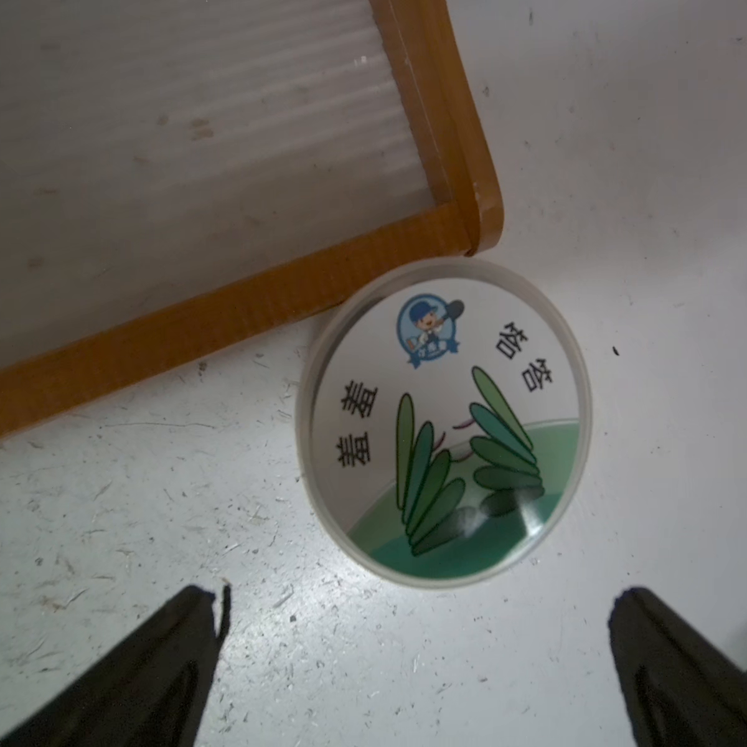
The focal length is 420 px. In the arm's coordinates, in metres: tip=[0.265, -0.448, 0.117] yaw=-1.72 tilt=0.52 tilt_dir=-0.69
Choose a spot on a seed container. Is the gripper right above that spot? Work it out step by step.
Seed container: pixel (441, 427)
Spot straight below the gripper: (402, 575)
Offset right in the picture: about 0.010 m
Offset up in the picture: about 0.037 m
Picture right, in the arm's axes = (cos(yaw), sin(yaw)) = (cos(-1.72), sin(-1.72)) = (-0.149, -0.989)
Picture up, in the arm's axes = (-sin(yaw), cos(yaw)) = (0.989, -0.149)
Move = offset right * picture right + offset up * picture up = 0.010 * (-0.149, -0.989) + 0.037 * (0.989, -0.149) = (0.035, -0.015) m
Goal = tip + move = (0.265, -0.448) + (0.035, -0.015) = (0.300, -0.463) m
Distance to move = sqrt(0.035^2 + (-0.015)^2) = 0.038 m
Lined up (within 0.02 m)? 0.038 >= 0.02, so no
